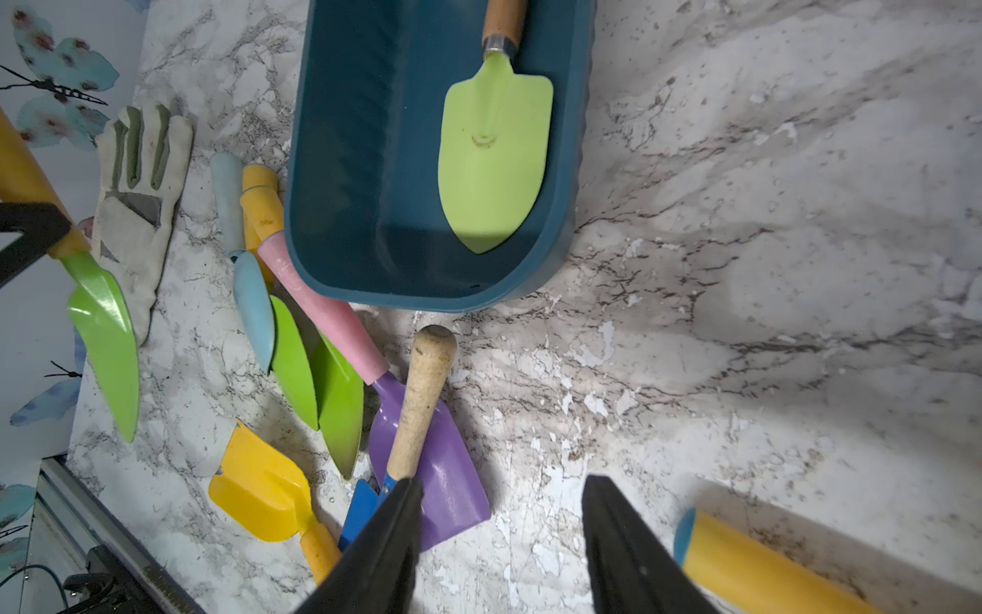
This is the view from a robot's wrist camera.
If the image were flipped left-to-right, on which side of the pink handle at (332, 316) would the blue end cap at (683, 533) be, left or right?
left

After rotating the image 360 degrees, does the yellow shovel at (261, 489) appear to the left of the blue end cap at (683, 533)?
yes

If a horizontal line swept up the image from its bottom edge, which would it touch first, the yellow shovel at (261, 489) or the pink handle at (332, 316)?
the yellow shovel

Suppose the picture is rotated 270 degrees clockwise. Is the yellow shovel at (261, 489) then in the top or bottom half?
bottom

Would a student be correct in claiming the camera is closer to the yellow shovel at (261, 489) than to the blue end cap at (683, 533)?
no

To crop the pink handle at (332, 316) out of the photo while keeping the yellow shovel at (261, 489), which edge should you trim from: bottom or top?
top

